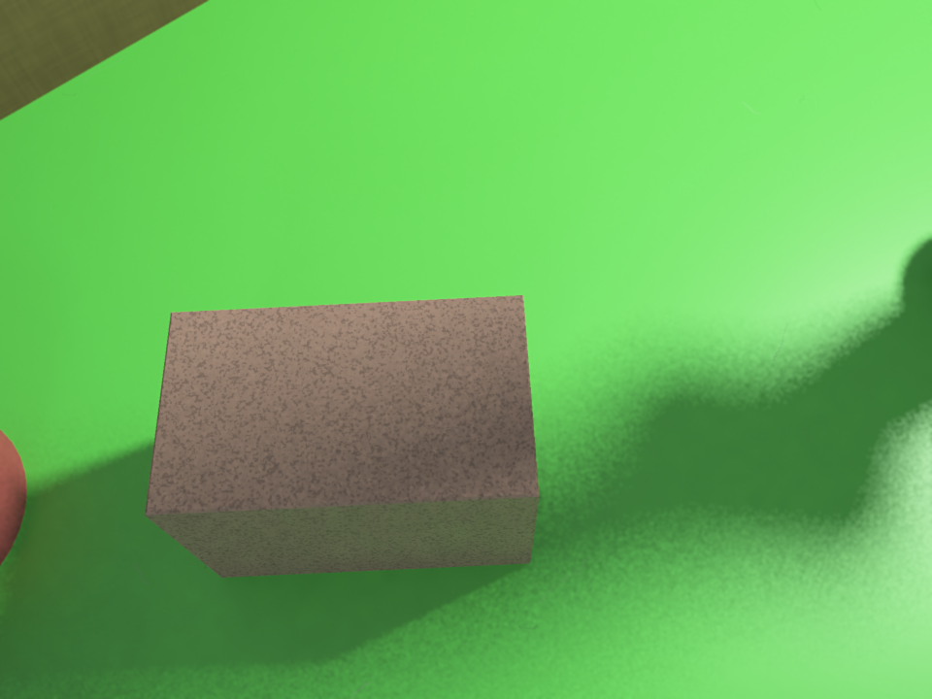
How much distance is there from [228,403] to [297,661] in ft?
0.35

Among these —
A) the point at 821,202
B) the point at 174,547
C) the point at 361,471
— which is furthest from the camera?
the point at 821,202

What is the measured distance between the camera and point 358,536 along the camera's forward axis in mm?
295

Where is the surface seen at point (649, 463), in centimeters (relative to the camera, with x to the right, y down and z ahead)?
(7.3, 4.6, 35.6)

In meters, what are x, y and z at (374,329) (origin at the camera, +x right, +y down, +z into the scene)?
(-0.030, -0.007, 0.291)

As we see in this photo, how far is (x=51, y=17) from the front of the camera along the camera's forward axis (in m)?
0.66

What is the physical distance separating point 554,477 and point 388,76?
227 mm

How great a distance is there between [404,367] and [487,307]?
3.4 centimetres

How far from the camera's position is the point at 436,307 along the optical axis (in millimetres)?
294

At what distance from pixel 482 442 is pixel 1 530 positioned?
0.652 ft

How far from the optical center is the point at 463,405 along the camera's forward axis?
277 mm

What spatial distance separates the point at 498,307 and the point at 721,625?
0.15m

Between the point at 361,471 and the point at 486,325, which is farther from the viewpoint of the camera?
the point at 486,325

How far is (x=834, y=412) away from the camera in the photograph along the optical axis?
0.36 m

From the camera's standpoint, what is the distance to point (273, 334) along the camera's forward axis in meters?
0.29

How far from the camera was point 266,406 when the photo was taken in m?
0.28

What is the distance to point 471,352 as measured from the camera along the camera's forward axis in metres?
0.29

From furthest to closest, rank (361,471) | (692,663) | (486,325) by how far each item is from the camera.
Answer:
(692,663) > (486,325) > (361,471)

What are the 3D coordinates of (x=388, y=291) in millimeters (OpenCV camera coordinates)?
(-34, -26, 396)

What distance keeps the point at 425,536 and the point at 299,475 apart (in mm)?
53

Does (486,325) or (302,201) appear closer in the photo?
(486,325)

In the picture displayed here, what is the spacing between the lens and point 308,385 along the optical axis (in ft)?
0.93
